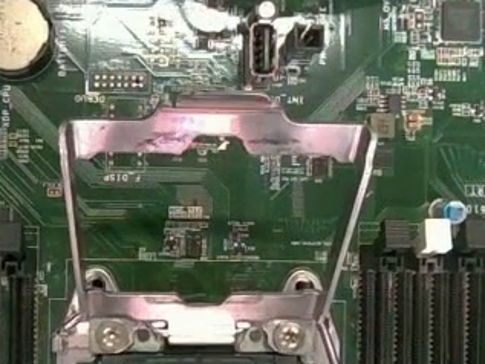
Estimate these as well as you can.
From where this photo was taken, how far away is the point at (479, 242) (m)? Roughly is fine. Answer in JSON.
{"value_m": 0.16}
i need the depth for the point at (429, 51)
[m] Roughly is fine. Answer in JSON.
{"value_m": 0.18}
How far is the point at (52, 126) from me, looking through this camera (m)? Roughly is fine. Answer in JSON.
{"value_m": 0.16}
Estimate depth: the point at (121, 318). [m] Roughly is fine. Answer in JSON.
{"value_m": 0.15}
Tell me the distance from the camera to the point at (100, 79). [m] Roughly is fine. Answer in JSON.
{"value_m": 0.16}
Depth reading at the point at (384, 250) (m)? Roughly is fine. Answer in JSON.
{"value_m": 0.16}
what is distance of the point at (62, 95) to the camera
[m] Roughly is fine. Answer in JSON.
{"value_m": 0.16}
